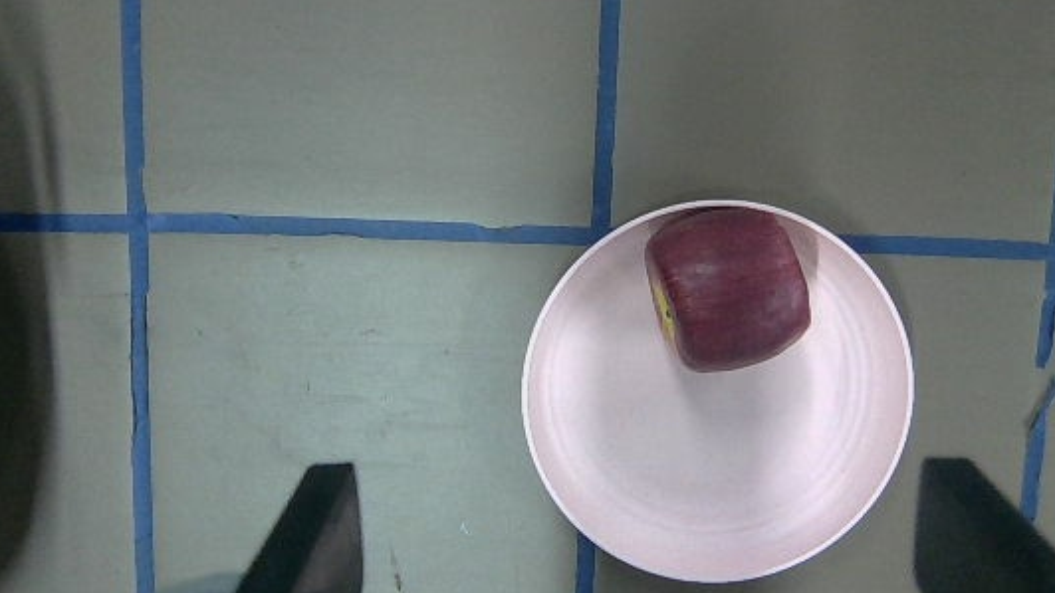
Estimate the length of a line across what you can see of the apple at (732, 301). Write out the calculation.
Actual span ~ 7.4 cm
Edges: (706, 210), (750, 364)
Span in the image = sqrt((750 - 706)**2 + (364 - 210)**2) = 160 px
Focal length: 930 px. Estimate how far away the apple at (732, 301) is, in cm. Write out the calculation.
Distance from the camera = focal length * actual span / span in the image = 930 * 7.4 / 160 = 43.0 cm
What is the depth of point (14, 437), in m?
0.495
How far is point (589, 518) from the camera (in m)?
0.484
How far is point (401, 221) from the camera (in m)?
0.482
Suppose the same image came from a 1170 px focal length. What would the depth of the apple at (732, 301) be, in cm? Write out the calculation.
Distance from the camera = focal length * actual span / span in the image = 1170 * 7.4 / 160 = 54.1 cm
